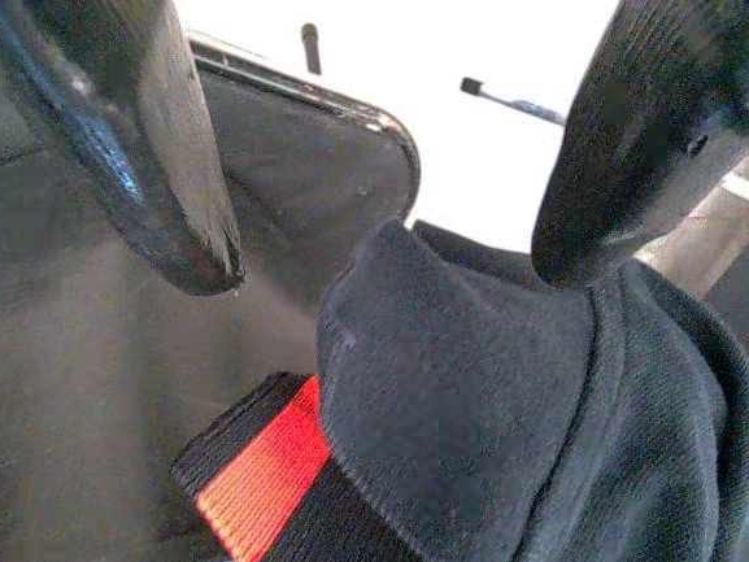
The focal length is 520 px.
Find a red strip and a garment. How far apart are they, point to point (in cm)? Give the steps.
Red strip: at (249, 500), depth ≈ 8.5 cm
Garment: at (541, 451), depth ≈ 8.9 cm
Gap in the image plane ≈ 5.0 cm
Depth gap = 8.9 - 8.5 = 0.4 cm
Straight-line distance = √(gap in the image plane² + depth gap²) = √(5.0² + 0.4²) = 5.0 cm
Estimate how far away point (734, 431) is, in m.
0.127
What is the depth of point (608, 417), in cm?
10.4
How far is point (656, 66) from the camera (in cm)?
6.2
